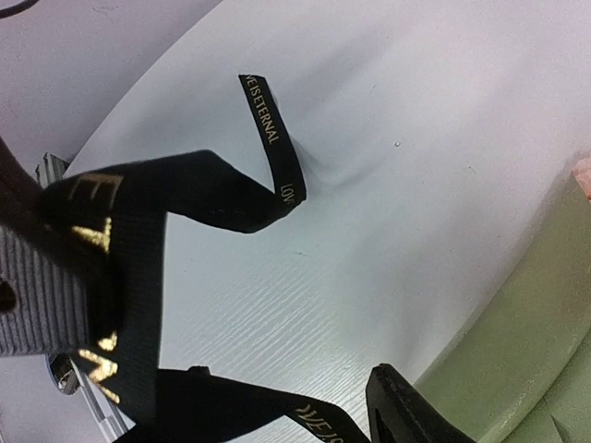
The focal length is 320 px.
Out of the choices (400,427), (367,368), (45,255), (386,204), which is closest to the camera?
(45,255)

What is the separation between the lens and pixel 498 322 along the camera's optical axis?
154 mm

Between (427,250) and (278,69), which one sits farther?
(278,69)

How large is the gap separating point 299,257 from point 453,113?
0.176m

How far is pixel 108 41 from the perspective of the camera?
33.6cm

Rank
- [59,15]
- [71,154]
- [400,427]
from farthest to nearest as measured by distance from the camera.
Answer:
[71,154]
[59,15]
[400,427]

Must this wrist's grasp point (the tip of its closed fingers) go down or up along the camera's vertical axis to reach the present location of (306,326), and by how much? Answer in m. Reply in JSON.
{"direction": "down", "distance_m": 0.029}

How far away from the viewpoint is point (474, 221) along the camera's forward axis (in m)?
0.209

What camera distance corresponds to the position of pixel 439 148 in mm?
230

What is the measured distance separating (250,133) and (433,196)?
0.573 ft

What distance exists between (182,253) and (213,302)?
2.30 inches

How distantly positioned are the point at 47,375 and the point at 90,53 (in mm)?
445

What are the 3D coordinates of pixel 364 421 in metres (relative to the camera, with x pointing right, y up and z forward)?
(0.057, -0.149, 0.202)

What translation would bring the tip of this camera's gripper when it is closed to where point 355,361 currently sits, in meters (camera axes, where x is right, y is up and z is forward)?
(0.047, -0.051, 0.122)

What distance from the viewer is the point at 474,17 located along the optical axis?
24.2 centimetres

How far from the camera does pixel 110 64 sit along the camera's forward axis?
1.183 ft

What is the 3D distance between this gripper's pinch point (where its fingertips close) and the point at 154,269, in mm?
69

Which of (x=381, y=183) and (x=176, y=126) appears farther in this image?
(x=176, y=126)

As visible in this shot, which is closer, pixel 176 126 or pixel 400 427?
pixel 400 427

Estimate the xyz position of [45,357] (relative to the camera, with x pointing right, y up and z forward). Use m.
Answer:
(-0.334, -0.187, 0.322)

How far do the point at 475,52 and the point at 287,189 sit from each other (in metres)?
0.222

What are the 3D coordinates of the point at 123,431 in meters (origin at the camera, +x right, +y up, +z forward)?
(-0.176, -0.223, 0.257)

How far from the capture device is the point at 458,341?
19.4 cm

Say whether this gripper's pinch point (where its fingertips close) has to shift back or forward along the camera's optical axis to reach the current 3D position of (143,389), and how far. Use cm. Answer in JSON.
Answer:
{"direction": "back", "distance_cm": 4.6}

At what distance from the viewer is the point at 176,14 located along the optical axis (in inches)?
14.53

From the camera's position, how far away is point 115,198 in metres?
0.046

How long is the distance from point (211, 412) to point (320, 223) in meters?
0.190
